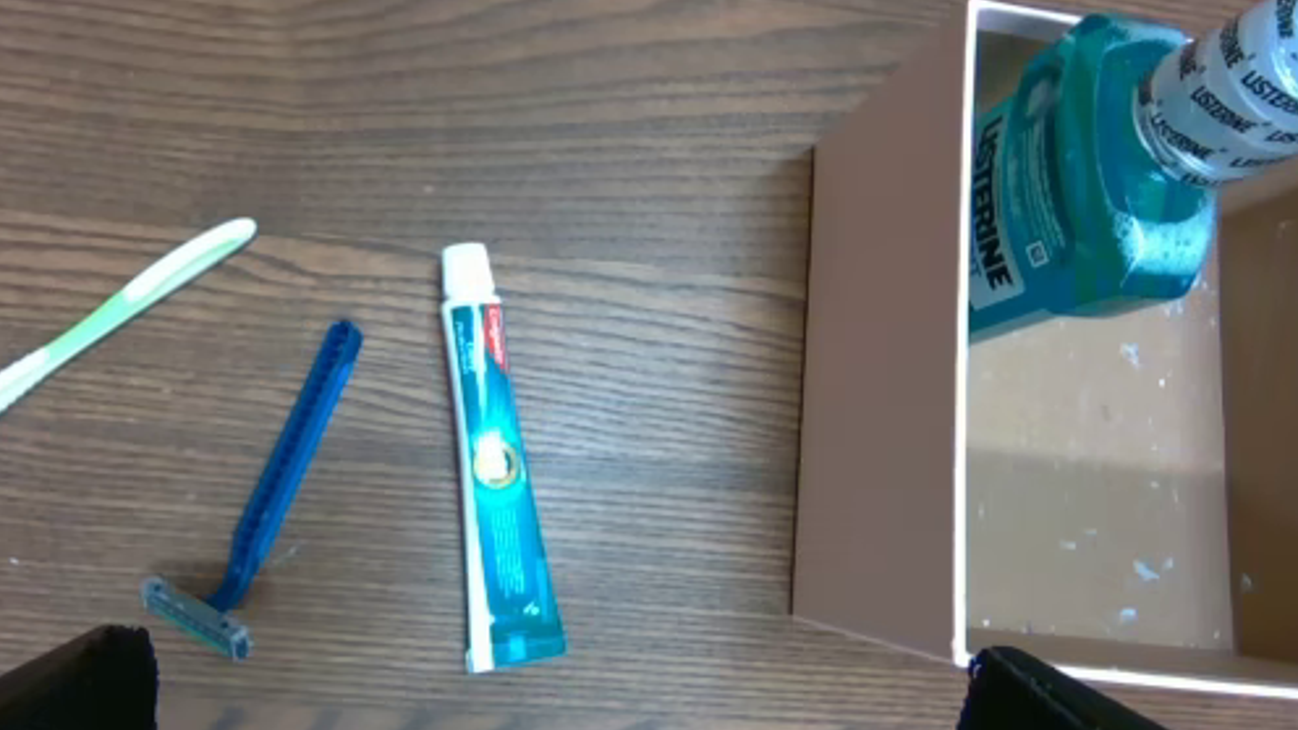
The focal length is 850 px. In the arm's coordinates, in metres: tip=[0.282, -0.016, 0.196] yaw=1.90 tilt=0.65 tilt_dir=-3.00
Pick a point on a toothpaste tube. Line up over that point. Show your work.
Toothpaste tube: at (514, 621)
Where the gripper would land: (466, 580)
Error right in the picture ≈ 0.017 m
Error up in the picture ≈ -0.013 m
Picture right, in the arm's axes = (cos(yaw), sin(yaw)) = (cos(1.90), sin(1.90)) = (-0.323, 0.946)
Picture up, in the arm's axes = (-sin(yaw), cos(yaw)) = (-0.946, -0.323)
Move = error right × picture right + error up × picture up = 0.017 × (-0.323, 0.946) + (-0.013) × (-0.946, -0.323) = (0.007, 0.020) m
Goal = tip + move = (0.282, -0.016) + (0.007, 0.020) = (0.289, 0.004) m
Distance to move = √(0.007² + 0.020²) = 0.021 m
Lined up to begin with (within 0.02 m)? 0.021 ≥ 0.02, so no
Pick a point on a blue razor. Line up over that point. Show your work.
Blue razor: at (205, 618)
Where the gripper would land: (466, 580)
Error right in the picture ≈ -0.081 m
Error up in the picture ≈ -0.012 m
Picture right, in the arm's axes = (cos(yaw), sin(yaw)) = (cos(1.90), sin(1.90)) = (-0.323, 0.946)
Picture up, in the arm's axes = (-sin(yaw), cos(yaw)) = (-0.946, -0.323)
Move = error right × picture right + error up × picture up = -0.081 × (-0.323, 0.946) + (-0.012) × (-0.946, -0.323) = (0.038, -0.073) m
Goal = tip + move = (0.282, -0.016) + (0.038, -0.073) = (0.320, -0.089) m
Distance to move = √(0.038² + (-0.073)²) = 0.082 m
Lined up to begin with (within 0.02 m)? 0.082 ≥ 0.02, so no
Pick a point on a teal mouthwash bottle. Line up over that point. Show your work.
Teal mouthwash bottle: at (1147, 113)
Where the gripper would land: (466, 580)
Error right in the picture ≈ 0.145 m
Error up in the picture ≈ 0.112 m
Picture right, in the arm's axes = (cos(yaw), sin(yaw)) = (cos(1.90), sin(1.90)) = (-0.323, 0.946)
Picture up, in the arm's axes = (-sin(yaw), cos(yaw)) = (-0.946, -0.323)
Move = error right × picture right + error up × picture up = 0.145 × (-0.323, 0.946) + 0.112 × (-0.946, -0.323) = (-0.153, 0.101) m
Goal = tip + move = (0.282, -0.016) + (-0.153, 0.101) = (0.129, 0.085) m
Distance to move = √((-0.153)² + 0.101²) = 0.183 m
Lined up to begin with (within 0.02 m)? 0.183 ≥ 0.02, so no
